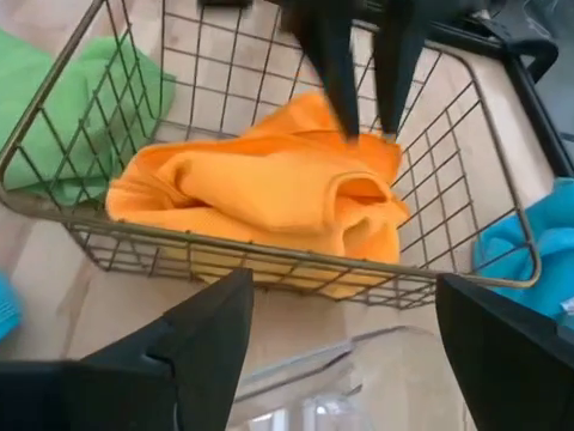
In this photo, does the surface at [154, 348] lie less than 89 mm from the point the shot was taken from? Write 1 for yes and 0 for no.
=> 1
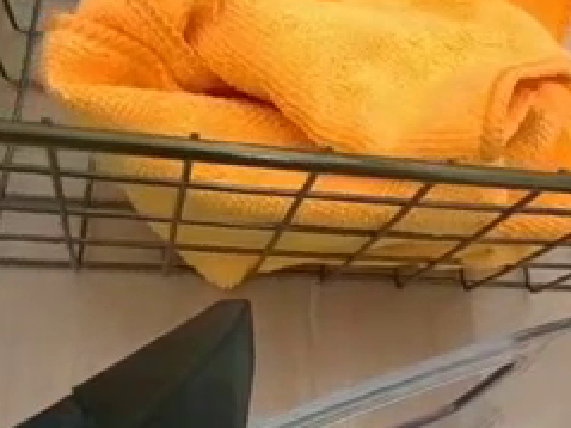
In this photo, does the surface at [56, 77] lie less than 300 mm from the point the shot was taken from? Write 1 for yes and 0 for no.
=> 1
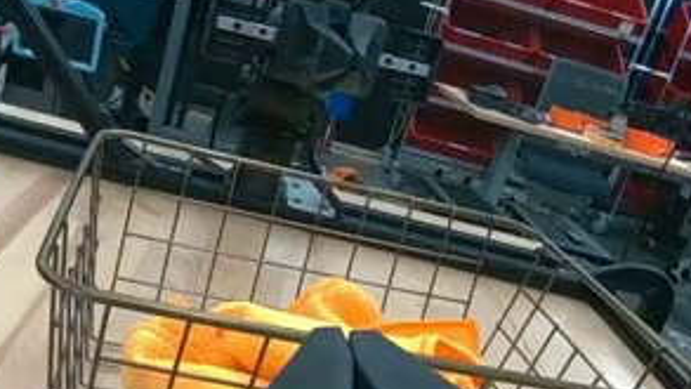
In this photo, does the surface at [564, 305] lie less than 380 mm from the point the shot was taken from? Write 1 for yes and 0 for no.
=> 0
